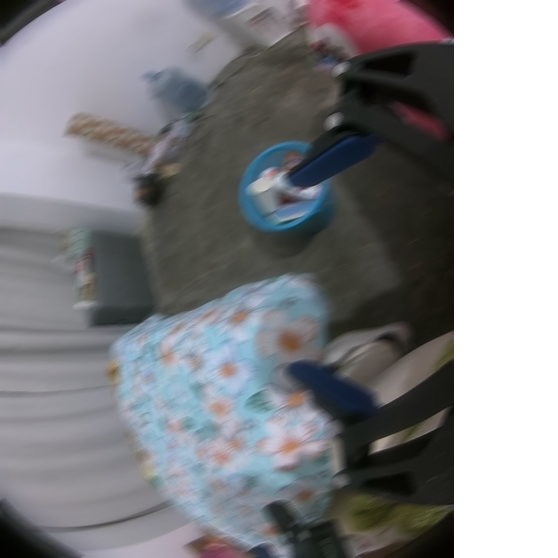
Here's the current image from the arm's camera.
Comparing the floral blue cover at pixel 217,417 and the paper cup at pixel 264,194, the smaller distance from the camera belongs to the floral blue cover.
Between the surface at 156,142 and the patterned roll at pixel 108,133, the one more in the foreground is the patterned roll at pixel 108,133.
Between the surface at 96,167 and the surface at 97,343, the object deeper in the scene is the surface at 96,167.
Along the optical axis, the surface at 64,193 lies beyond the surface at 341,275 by 0.452 m.
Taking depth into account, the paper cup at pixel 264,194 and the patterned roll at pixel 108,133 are 1.370 m apart.
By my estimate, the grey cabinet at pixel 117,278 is 1.208 m from the camera.
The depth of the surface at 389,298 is 0.499 m.
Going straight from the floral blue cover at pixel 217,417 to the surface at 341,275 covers 0.552 m.
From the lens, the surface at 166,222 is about 1.323 m away.
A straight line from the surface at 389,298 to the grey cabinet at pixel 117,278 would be 1.372 m long.
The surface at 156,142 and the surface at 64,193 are 0.802 m apart.
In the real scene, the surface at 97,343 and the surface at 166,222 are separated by 0.897 m, point to point.
